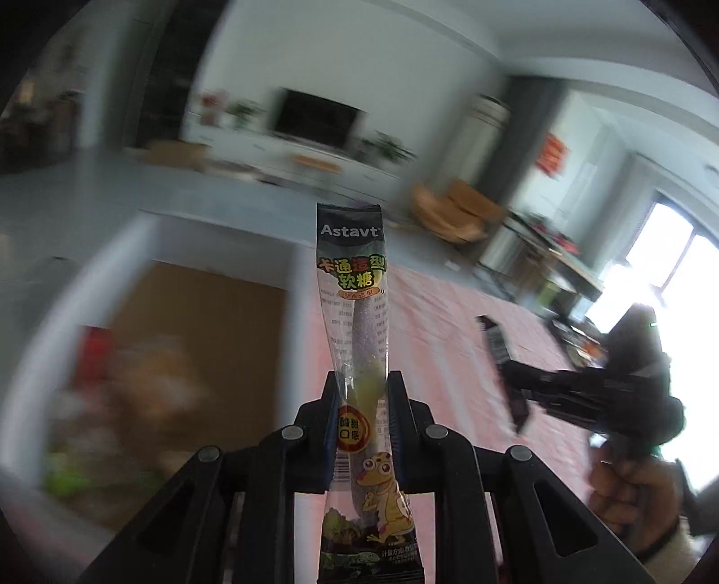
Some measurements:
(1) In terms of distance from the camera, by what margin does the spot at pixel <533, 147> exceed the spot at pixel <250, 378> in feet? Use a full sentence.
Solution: The range offset of the spot at pixel <533, 147> beyond the spot at pixel <250, 378> is 5.8 feet.
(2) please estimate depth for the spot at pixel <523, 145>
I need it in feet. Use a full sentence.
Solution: From the lens, the spot at pixel <523, 145> is about 7.2 feet away.
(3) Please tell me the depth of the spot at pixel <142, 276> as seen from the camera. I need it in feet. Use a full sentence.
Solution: The estimated depth of the spot at pixel <142, 276> from the camera is 1.2 feet.
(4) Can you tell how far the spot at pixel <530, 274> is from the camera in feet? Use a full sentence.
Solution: The spot at pixel <530, 274> sits 7.2 feet from the camera.
